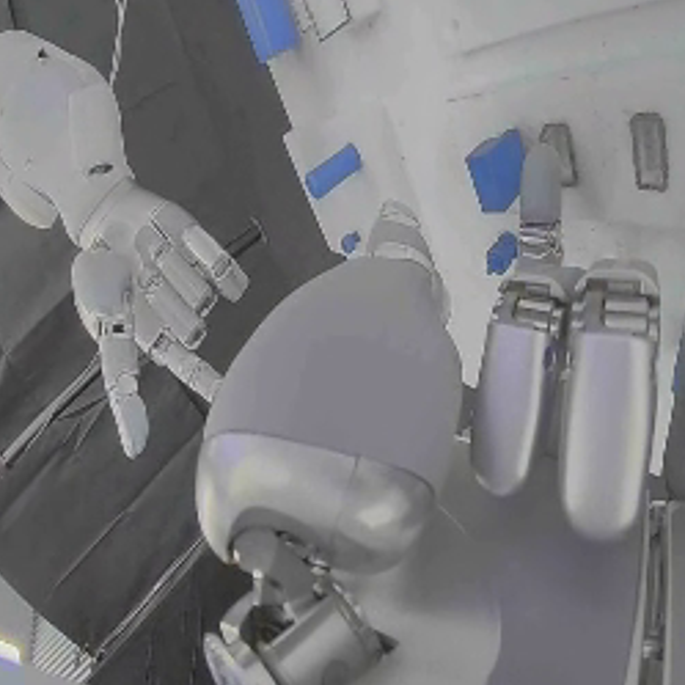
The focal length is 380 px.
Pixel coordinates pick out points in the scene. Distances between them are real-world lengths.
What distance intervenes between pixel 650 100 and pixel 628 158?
0.020 m

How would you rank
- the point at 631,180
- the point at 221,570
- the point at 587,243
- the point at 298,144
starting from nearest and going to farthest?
the point at 631,180 → the point at 587,243 → the point at 298,144 → the point at 221,570

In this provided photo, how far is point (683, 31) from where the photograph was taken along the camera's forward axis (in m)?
0.059

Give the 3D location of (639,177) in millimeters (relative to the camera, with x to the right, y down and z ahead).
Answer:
(99, -41, 93)

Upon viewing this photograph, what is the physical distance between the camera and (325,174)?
231 mm

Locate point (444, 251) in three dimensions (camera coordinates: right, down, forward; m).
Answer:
(0.064, -0.046, 0.229)

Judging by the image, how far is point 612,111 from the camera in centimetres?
9.0

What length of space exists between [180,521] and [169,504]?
0.223ft

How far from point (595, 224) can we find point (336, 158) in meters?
0.165

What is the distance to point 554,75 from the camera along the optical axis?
103 mm

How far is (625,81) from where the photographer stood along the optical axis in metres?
0.080

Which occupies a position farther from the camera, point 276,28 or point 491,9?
point 276,28

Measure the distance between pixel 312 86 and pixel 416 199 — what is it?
0.119 m

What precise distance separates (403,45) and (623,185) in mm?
124

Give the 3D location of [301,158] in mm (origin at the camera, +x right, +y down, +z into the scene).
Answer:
(-40, -127, 316)

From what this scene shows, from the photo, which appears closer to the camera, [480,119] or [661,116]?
[661,116]

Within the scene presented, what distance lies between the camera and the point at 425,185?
21.2cm

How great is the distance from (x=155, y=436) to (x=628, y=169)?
136.6 cm

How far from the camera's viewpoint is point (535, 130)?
122 millimetres

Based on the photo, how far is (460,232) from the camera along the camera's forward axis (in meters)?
0.207

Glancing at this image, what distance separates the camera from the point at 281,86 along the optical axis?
1.003ft

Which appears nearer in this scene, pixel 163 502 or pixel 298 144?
pixel 298 144

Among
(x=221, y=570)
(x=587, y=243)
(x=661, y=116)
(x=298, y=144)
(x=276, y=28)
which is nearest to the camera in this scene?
(x=661, y=116)
